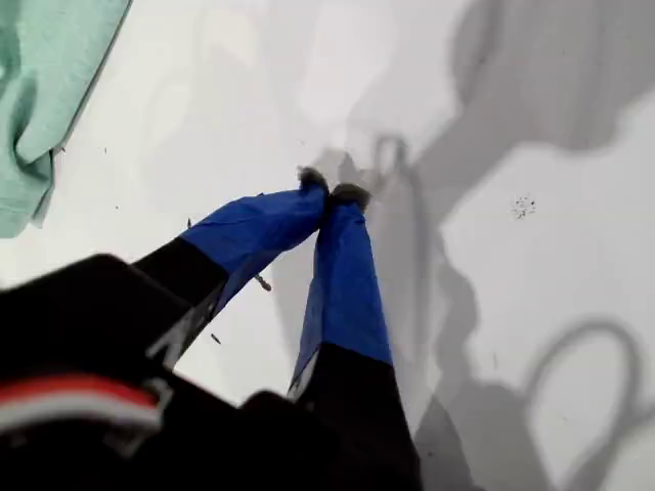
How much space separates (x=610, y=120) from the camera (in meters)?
0.13

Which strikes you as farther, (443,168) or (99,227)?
(99,227)

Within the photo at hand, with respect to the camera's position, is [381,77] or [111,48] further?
[111,48]

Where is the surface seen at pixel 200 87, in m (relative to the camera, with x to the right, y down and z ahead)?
(-0.048, -0.061, 0.195)

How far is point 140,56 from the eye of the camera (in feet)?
0.69

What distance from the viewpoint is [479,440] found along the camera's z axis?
165 millimetres

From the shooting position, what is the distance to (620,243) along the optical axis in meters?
0.13

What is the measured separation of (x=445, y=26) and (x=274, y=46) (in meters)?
0.06

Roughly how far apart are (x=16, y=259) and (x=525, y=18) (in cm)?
32.6

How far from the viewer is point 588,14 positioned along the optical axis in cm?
12.3

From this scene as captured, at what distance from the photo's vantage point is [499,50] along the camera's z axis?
0.444 ft

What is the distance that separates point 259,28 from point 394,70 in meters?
0.05

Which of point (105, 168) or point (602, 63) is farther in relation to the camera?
point (105, 168)

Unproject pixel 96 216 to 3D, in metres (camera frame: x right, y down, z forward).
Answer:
(-0.116, -0.015, 0.258)

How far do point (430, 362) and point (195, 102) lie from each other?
0.433 feet

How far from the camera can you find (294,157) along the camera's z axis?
0.583ft

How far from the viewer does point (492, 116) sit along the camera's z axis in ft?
0.46

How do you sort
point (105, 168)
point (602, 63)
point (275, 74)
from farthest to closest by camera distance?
point (105, 168)
point (275, 74)
point (602, 63)

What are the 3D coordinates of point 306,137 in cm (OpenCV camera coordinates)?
(-0.6, -3.7, 17.3)

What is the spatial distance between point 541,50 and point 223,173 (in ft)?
0.39

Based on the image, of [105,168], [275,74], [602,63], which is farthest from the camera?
[105,168]

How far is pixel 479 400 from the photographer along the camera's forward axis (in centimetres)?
16.1

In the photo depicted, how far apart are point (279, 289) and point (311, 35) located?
9.6 centimetres
